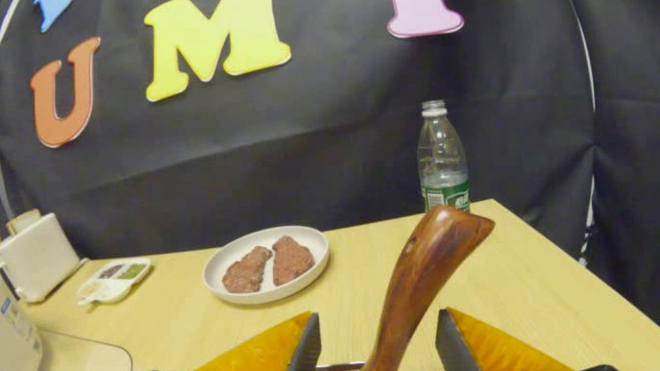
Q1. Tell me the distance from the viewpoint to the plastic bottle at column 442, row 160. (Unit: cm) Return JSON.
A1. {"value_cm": 33.5}

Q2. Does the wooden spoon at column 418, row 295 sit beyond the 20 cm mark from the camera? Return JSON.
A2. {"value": false}

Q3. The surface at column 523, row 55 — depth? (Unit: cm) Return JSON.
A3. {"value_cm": 54.2}

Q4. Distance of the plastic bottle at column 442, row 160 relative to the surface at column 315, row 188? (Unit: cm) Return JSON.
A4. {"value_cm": 35.5}

